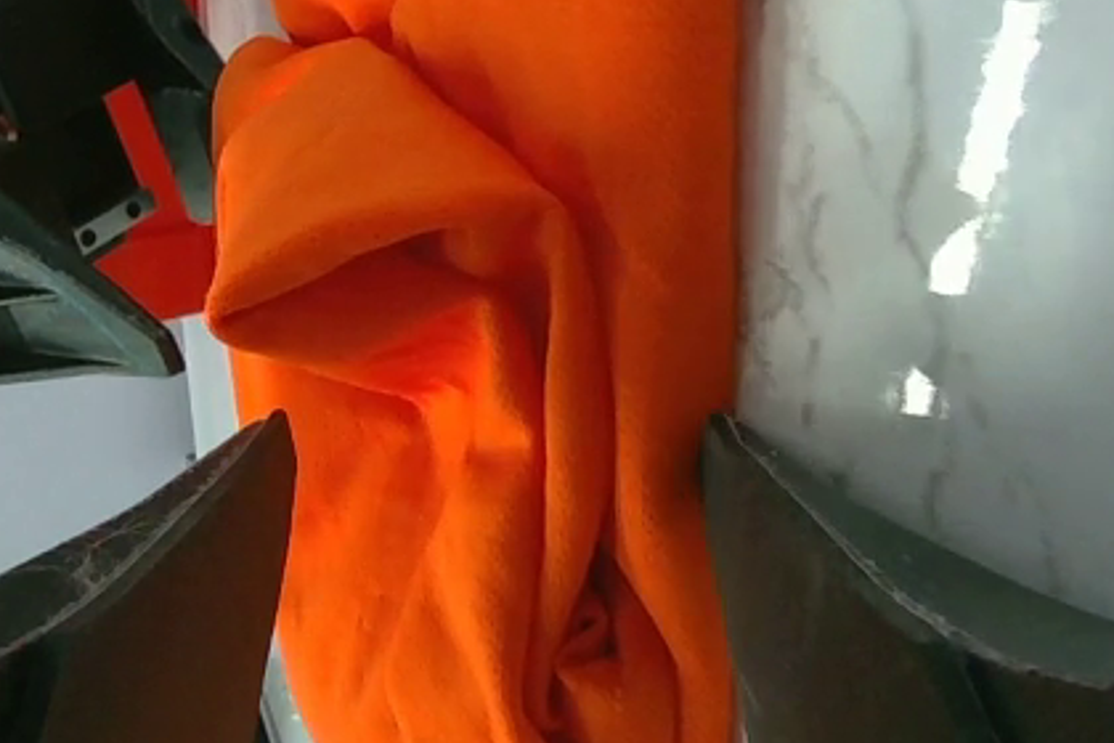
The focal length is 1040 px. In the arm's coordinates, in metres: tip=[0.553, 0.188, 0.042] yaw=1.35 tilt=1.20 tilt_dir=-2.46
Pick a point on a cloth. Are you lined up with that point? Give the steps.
Cloth: at (476, 282)
Where the gripper would land if lowered vertically: (529, 438)
Gap right in the image ≈ -0.013 m
Gap up in the image ≈ 0.021 m
Image right, in the arm's axes = (cos(yaw), sin(yaw)) = (cos(1.35), sin(1.35)) = (0.219, 0.976)
Image up, in the arm's axes = (-sin(yaw), cos(yaw)) = (-0.976, 0.219)
Move = gap right × image right + gap up × image up = -0.013 × (0.219, 0.976) + 0.021 × (-0.976, 0.219) = (-0.023, -0.008) m
Goal = tip + move = (0.553, 0.188) + (-0.023, -0.008) = (0.530, 0.180) m
Distance to move = √((-0.023)² + (-0.008)²) = 0.024 m
Lined up (within 0.02 m)? 0.024 ≥ 0.02, so no
